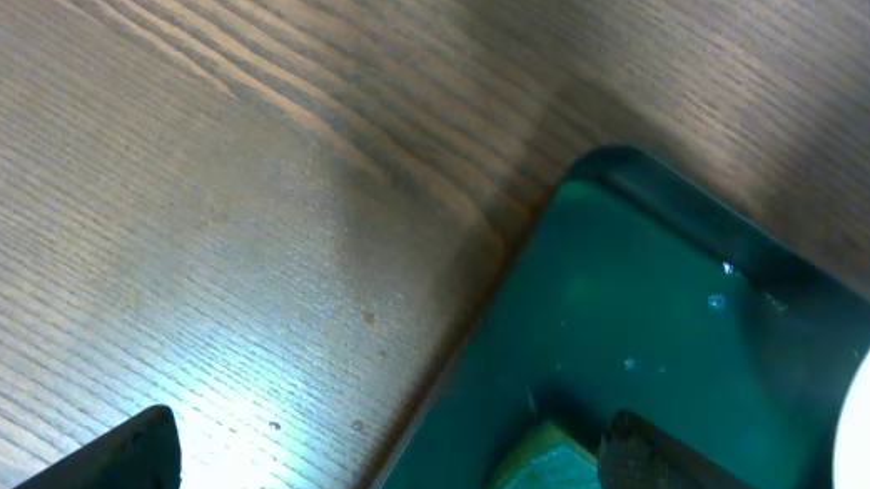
Prompt: Report fingertip-to-green tray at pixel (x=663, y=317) range. Use a full sentence.
Response: Measured from the fingertips, the green tray is 20.2 centimeters away.

